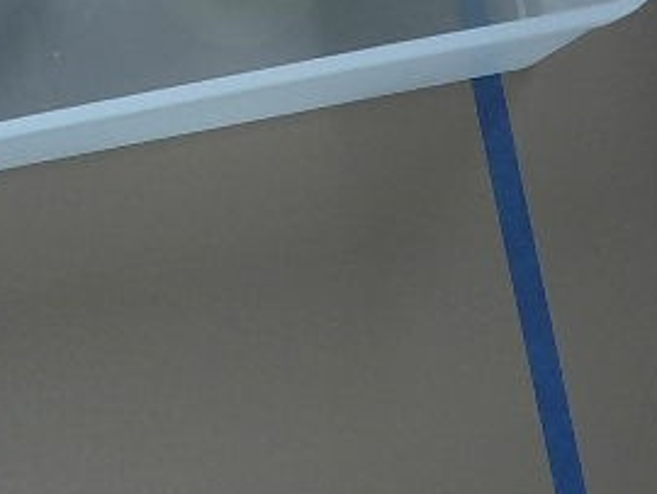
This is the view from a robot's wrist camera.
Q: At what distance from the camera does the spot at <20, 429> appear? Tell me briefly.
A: Close to 15.0 in.
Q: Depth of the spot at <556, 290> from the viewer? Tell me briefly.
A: 15.0 in or so.
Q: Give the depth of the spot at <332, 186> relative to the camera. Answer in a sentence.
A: That's 15.1 in.
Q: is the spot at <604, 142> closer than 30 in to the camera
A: Yes
